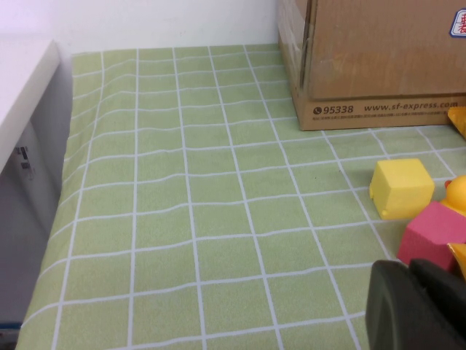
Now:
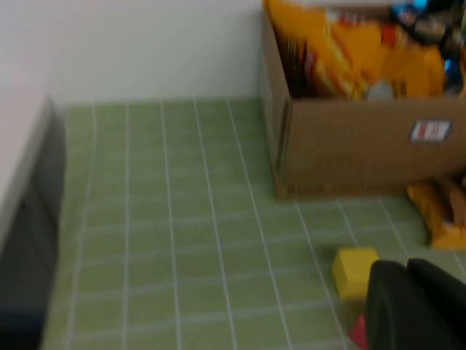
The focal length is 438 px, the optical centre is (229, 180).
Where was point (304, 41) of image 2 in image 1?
out of view
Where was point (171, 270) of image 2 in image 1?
[185, 193]
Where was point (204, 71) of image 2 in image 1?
[219, 12]
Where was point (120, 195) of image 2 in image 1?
[129, 128]
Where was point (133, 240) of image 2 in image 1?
[143, 166]
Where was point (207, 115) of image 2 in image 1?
[222, 59]
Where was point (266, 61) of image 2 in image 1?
out of view
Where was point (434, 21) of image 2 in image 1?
out of view
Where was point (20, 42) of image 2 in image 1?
out of view
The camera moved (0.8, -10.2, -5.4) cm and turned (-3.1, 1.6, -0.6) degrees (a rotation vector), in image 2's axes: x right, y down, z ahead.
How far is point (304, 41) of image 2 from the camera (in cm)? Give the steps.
Same point in image 1: out of view, so can't triangulate
Estimated depth ≈ 47.6 cm
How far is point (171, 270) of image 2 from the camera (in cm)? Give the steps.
Same point in image 1: (185, 193)
Lens distortion: small
Corrected for the turn = (185, 193) rotated by (3.1, -1.6, 0.6) degrees = (173, 169)
Shift in y = 169 − 270 = -101 px
Pixels from centre = 169 − 180 = -11 px
Depth = (focal length × move down − pixels from centre × move ahead) / shift = (438 × (-10.2) − (-11) × (-5.4)) / (-101) = (-4467.6 − 59.4) / (-101) = -4527 / (-101) = 44.8 cm
